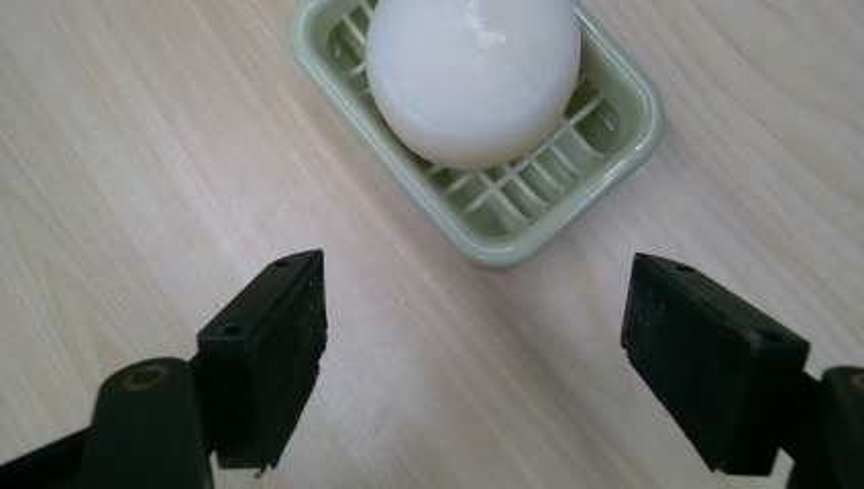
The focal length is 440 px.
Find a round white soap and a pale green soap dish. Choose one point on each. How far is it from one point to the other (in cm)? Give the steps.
Round white soap: pixel (471, 60), depth ≈ 12.5 cm
Pale green soap dish: pixel (502, 208), depth ≈ 16.7 cm
Gap in the image plane ≈ 4.2 cm
Depth gap = 16.7 − 12.5 = 4.2 cm
Distance = √(gap in the image plane² + depth gap²) = √(4.2² + 4.2²) = 5.9 cm
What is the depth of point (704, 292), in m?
0.08
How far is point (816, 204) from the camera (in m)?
0.17
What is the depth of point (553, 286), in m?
0.18
